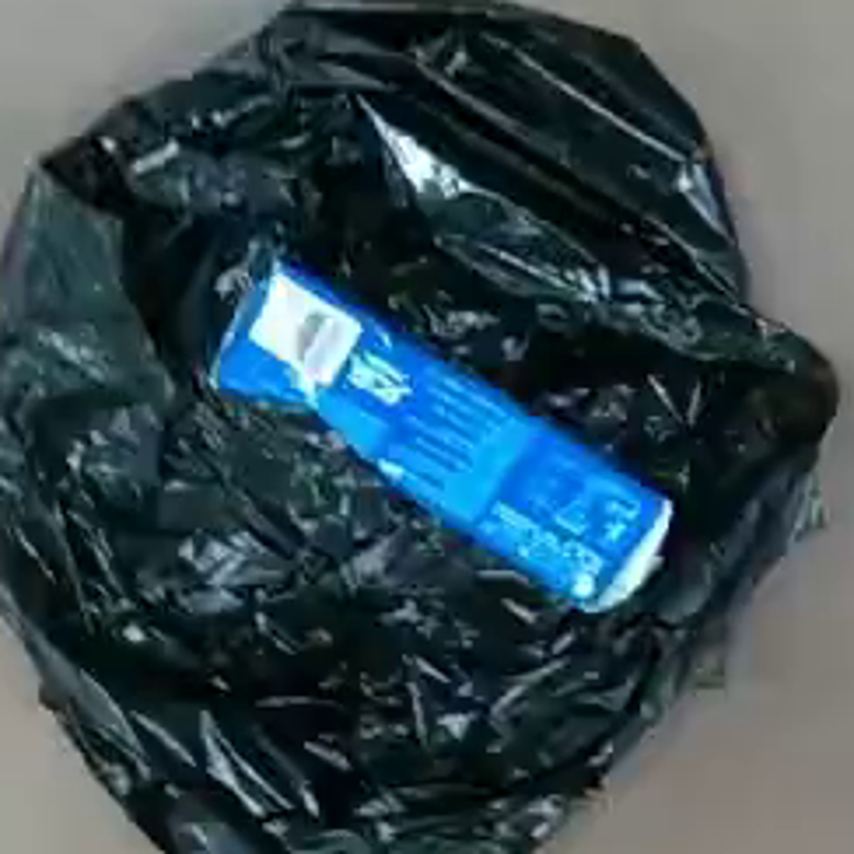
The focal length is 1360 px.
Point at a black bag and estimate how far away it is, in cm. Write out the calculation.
Location: (302, 645)
Opposite edges: (40, 667), (730, 220)
Apparent span = sqrt((730 - 40)**2 + (667 - 220)**2) = 822 px
Physical span ~ 33.1 cm
Depth = focal length * physical span / apparent span = 1360 * 33.1 / 822 = 54.8 cm
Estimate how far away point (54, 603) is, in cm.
57.8
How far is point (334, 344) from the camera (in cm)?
49.8
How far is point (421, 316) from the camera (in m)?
0.552
